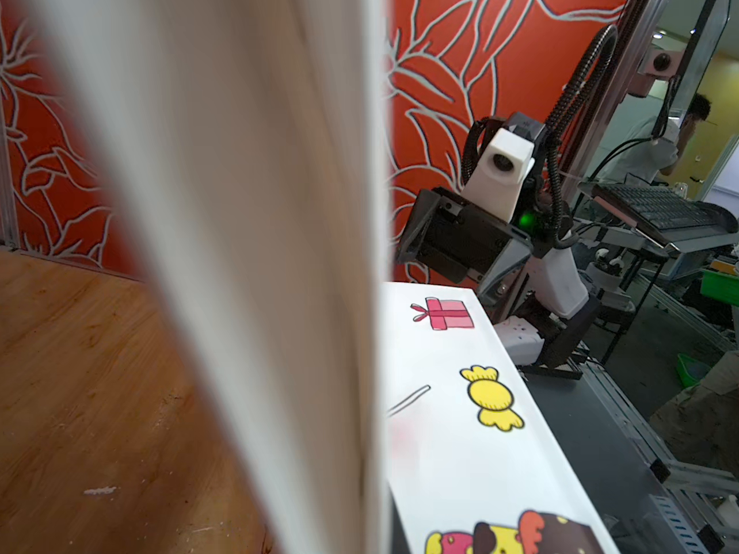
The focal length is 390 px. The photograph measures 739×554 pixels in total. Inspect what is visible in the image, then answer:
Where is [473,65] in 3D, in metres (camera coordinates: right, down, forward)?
(0.176, -0.336, 0.657)

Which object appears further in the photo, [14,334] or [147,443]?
[14,334]

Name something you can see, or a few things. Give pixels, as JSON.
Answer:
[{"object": "paper bag", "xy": [225, 243]}]

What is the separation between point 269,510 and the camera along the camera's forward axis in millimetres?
68

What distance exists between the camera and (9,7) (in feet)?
2.008

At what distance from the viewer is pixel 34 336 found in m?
0.553

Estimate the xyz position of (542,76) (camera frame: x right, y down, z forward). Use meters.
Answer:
(0.297, -0.323, 0.667)

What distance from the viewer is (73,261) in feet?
2.627

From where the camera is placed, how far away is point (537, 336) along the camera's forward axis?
0.648 metres

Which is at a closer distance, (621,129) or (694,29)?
(694,29)

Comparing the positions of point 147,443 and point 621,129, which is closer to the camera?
point 147,443

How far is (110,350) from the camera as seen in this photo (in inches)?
22.41

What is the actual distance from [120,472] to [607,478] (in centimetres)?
69.4

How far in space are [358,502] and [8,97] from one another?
92.2cm

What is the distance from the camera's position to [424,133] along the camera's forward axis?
706 millimetres

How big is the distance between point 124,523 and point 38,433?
157 millimetres

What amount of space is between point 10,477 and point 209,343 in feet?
1.637

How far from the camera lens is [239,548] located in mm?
396
